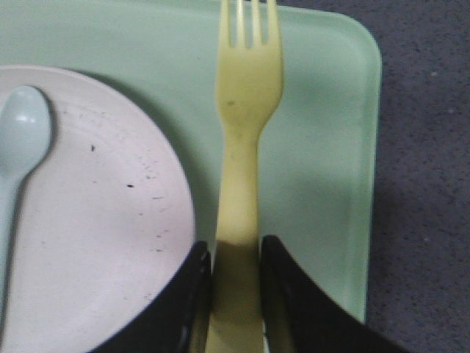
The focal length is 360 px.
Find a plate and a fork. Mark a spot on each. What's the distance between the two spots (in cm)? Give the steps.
Plate: pixel (105, 235), depth ≈ 21.7 cm
Fork: pixel (250, 76), depth ≈ 12.8 cm
Offset in the image plane ≈ 11.0 cm
Depth offset = 21.7 - 12.8 = 8.9 cm
Straight-line distance = sqrt(offset in the image plane^2 + depth offset^2) = sqrt(11.0^2 + 8.9^2) = 14.1 cm
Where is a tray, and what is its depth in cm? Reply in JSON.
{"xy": [150, 49], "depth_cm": 23.5}
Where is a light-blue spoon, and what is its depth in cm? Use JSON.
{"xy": [25, 117], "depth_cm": 21.5}
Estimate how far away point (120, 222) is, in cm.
21.8
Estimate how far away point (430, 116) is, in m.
0.244
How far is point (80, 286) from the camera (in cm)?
21.1
